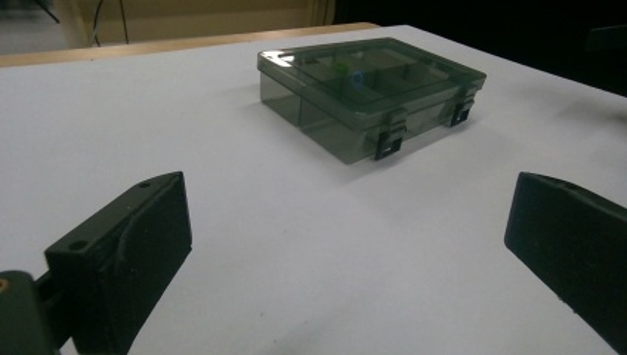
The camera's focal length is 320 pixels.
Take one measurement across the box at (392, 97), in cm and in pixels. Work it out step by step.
Physical span: about 20.8 cm
Edges: (274, 110), (480, 88)
Apparent span = sqrt((480 - 274)^2 + (110 - 88)^2) = 207 px
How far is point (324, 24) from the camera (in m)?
1.912
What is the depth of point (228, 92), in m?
0.326
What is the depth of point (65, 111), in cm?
26.0
